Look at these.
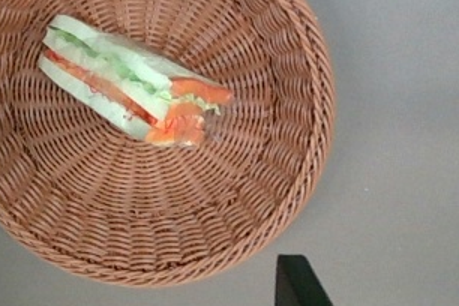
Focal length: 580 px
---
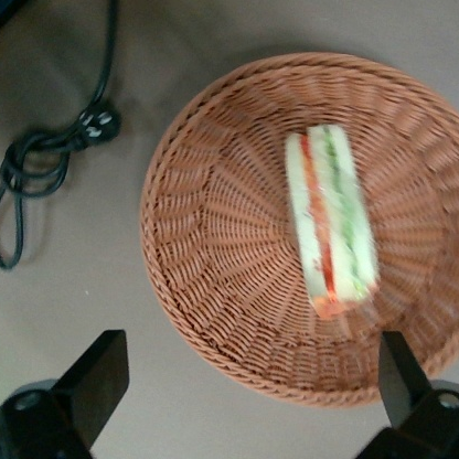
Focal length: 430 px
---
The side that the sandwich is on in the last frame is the right.
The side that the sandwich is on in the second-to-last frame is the left.
